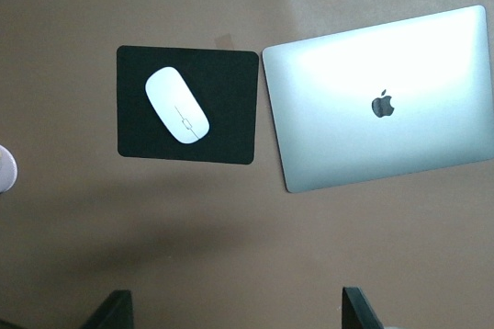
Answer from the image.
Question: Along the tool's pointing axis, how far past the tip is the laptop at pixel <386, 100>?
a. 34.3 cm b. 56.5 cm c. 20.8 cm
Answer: a

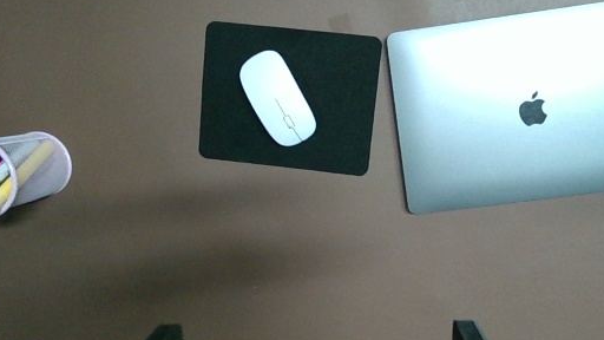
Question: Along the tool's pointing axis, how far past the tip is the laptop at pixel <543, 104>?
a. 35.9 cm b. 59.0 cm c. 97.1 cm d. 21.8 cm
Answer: a

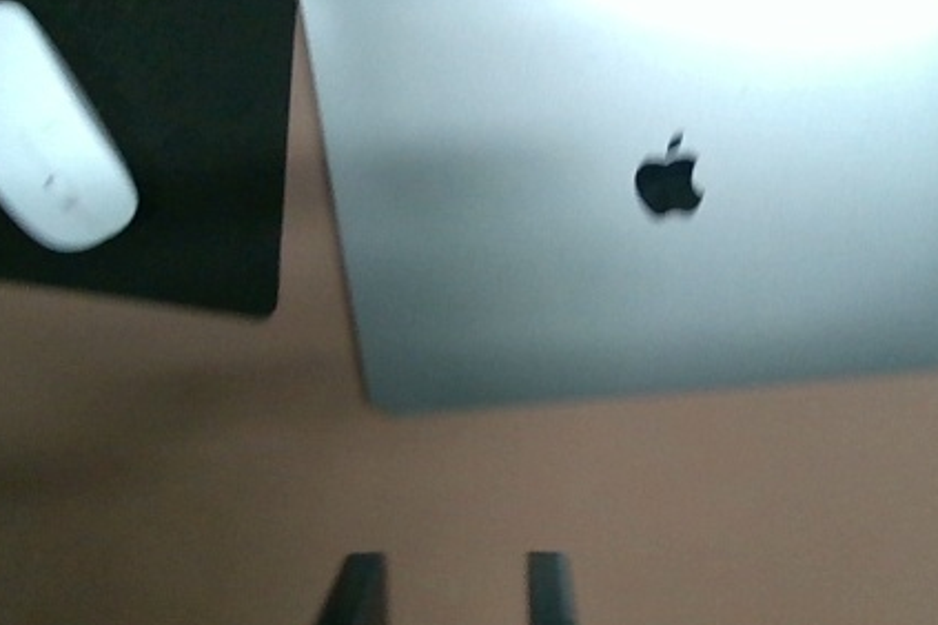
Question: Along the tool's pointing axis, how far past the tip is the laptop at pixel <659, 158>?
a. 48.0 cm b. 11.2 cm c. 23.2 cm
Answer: c

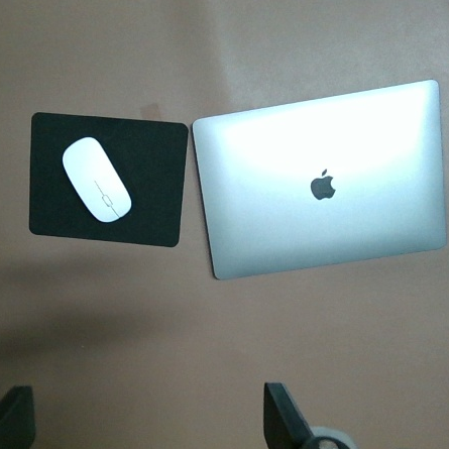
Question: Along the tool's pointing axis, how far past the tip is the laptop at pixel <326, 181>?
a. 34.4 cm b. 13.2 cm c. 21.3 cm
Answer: a

